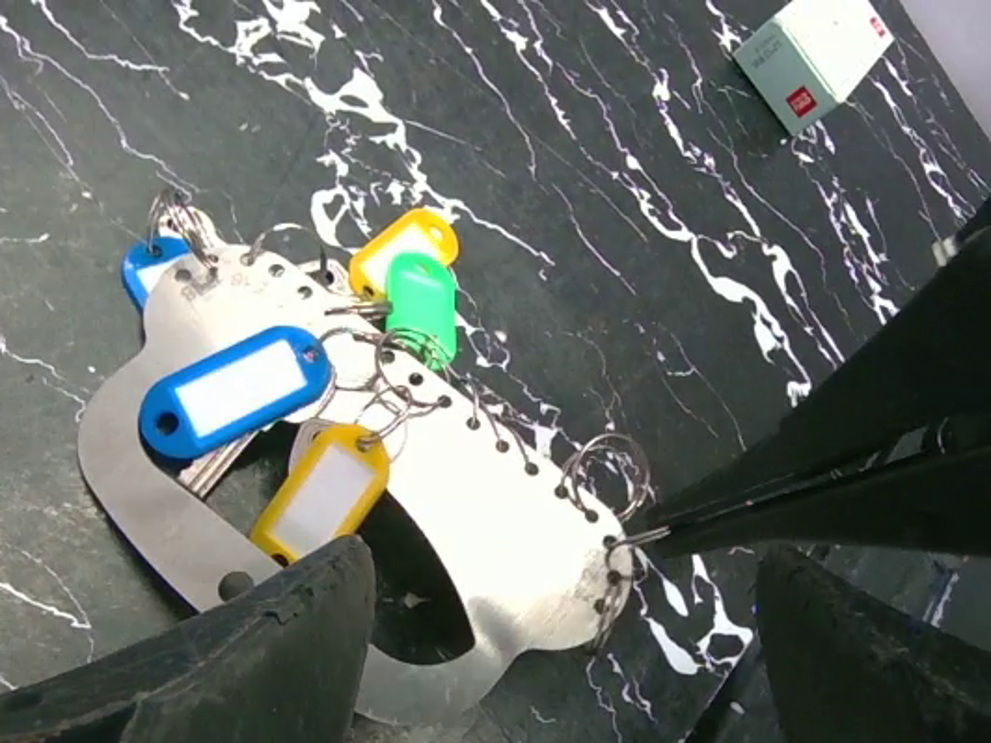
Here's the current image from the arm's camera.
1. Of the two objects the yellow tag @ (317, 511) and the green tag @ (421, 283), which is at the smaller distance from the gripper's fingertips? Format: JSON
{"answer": "yellow tag"}
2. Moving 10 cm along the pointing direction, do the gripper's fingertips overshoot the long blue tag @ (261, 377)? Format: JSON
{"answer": true}
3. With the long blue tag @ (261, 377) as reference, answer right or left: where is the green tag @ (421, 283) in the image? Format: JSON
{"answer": "right"}
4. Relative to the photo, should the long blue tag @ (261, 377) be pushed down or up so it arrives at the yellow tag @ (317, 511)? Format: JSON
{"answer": "down"}
